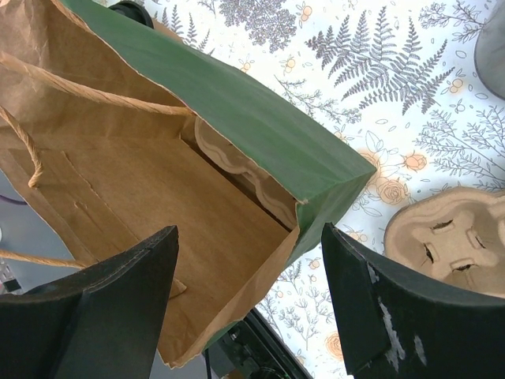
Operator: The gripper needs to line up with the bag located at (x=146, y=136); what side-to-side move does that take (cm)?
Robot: Left: 11.7 cm
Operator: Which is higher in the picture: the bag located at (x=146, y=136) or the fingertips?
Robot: The bag located at (x=146, y=136)
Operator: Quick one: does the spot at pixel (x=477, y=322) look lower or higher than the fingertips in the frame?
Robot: Lower
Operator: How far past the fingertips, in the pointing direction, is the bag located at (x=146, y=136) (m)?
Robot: Approx. 0.185 m
